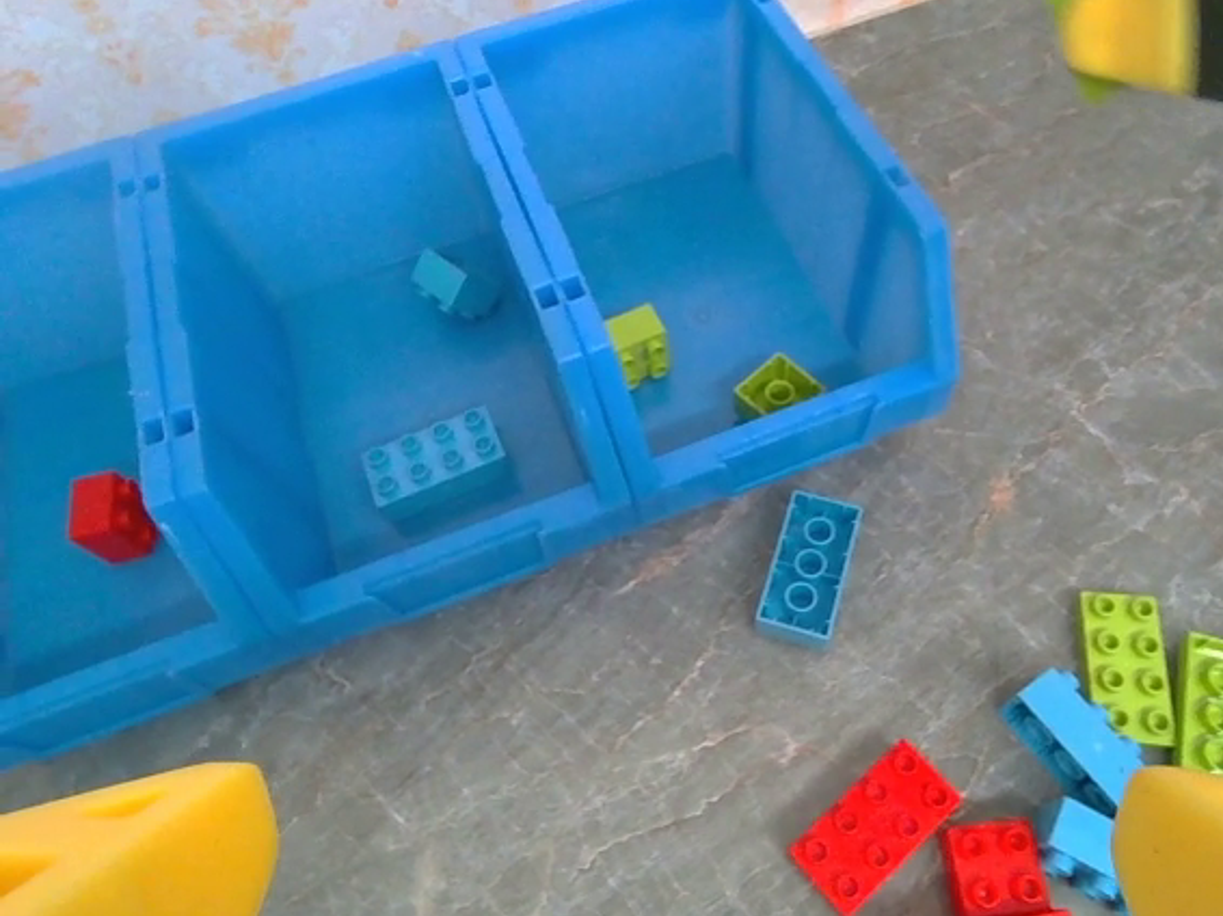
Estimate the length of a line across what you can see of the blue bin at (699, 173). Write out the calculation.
True span ~ 15.0 cm
Opposite edges: (559, 282), (891, 151)
Span in pixels = sqrt((891 - 559)**2 + (282 - 151)**2) = 357 px
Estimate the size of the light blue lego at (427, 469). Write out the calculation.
True span ~ 6.3 cm
Opposite edges: (373, 491), (499, 441)
Span in pixels = sqrt((499 - 373)**2 + (491 - 441)**2) = 136 px
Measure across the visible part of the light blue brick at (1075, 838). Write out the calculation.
True span ~ 3.7 cm
Opposite edges: (1069, 797), (1083, 893)
Span in pixels = sqrt((1083 - 1069)**2 + (893 - 797)**2) = 97 px
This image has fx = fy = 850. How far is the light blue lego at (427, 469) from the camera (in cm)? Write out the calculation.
Depth = focal length * true span / span in pixels = 850 * 6.3 / 136 = 39.4 cm
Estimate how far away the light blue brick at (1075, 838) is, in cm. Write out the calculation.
Depth = focal length * true span / span in pixels = 850 * 3.7 / 97 = 32.4 cm
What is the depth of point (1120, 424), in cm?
41.7
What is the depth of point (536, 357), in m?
0.448
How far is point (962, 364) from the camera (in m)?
0.439
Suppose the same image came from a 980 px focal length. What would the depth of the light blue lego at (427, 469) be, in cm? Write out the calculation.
Depth = focal length * true span / span in pixels = 980 * 6.3 / 136 = 45.4 cm
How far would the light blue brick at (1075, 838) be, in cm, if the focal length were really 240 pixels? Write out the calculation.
Depth = focal length * true span / span in pixels = 240 * 3.7 / 97 = 9.2 cm
